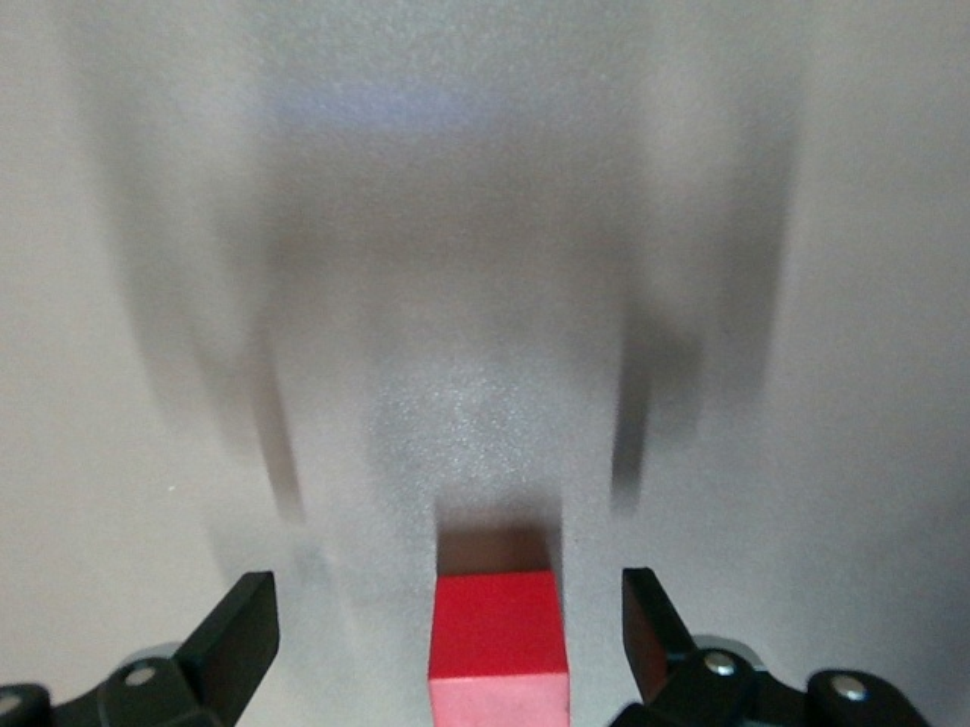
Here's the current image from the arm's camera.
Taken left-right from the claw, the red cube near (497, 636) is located 13 millimetres to the right.
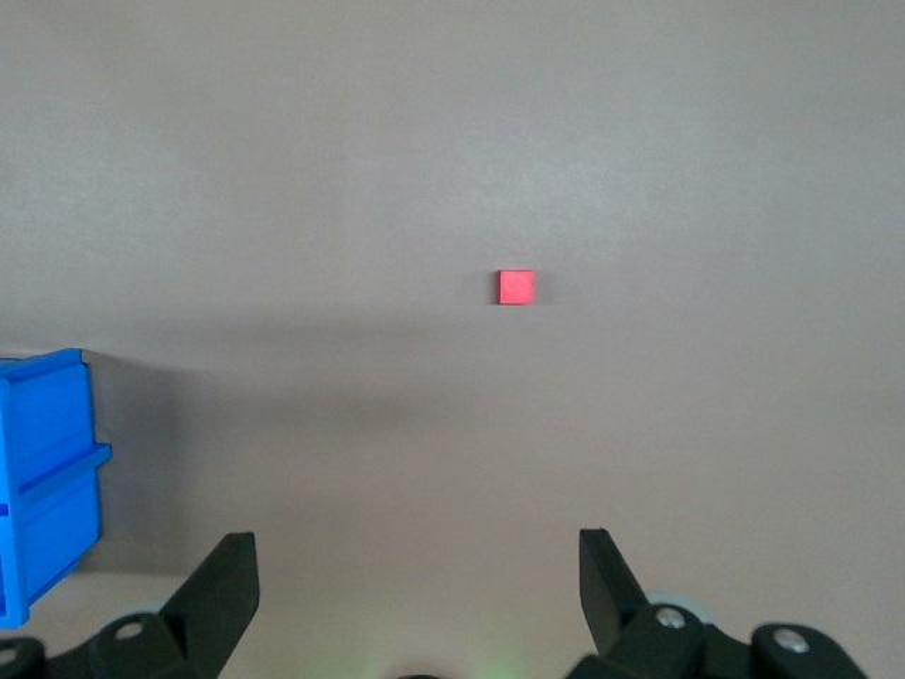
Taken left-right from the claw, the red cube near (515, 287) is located 78 millimetres to the right.
